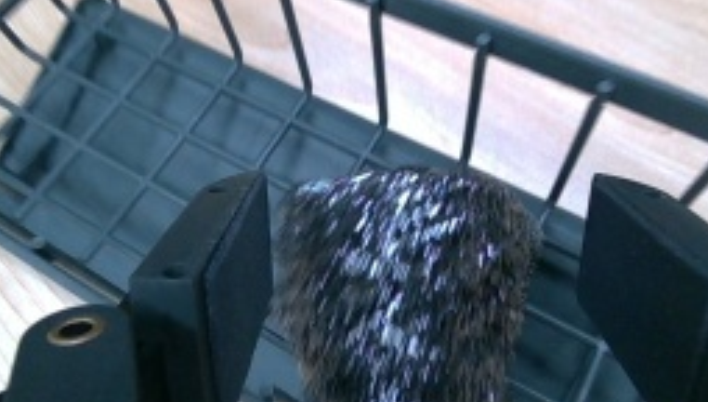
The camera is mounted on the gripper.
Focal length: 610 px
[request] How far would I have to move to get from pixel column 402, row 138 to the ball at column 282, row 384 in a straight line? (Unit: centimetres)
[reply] I can't answer that: there isn't a ball in the photo.
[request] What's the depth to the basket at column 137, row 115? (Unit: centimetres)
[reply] 20.9 cm
